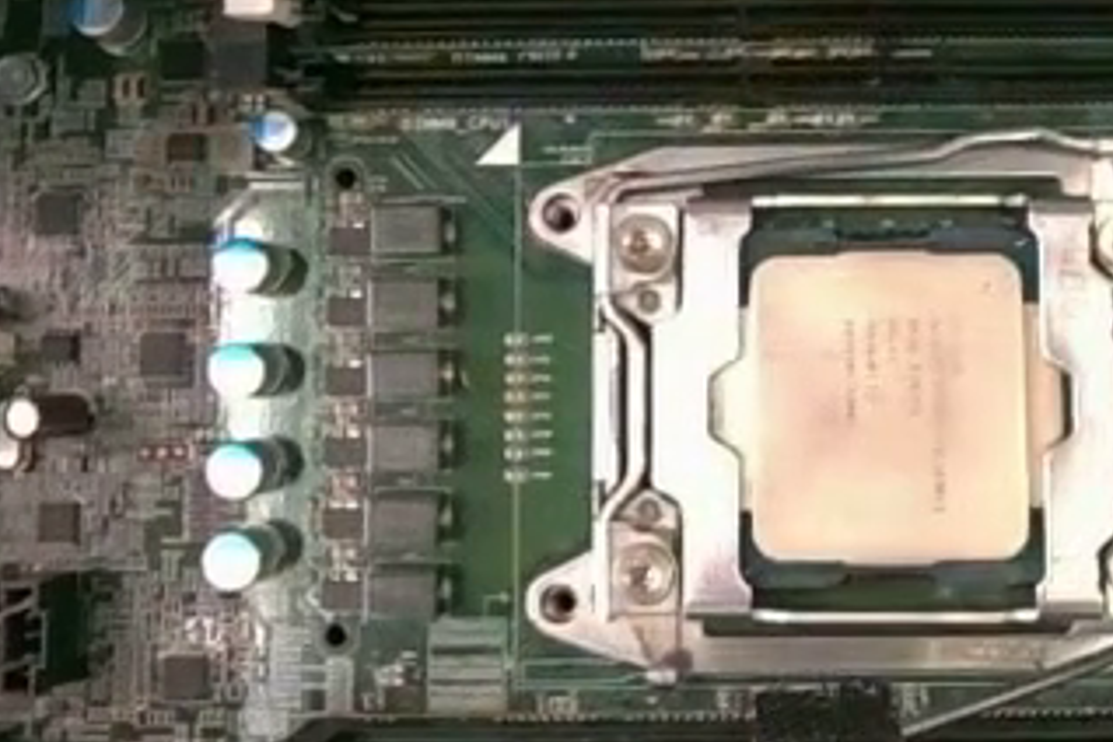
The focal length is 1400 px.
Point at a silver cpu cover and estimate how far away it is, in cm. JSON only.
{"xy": [918, 404], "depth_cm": 19.3}
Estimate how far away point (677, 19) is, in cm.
20.4
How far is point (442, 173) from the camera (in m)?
0.205
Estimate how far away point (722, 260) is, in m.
0.197
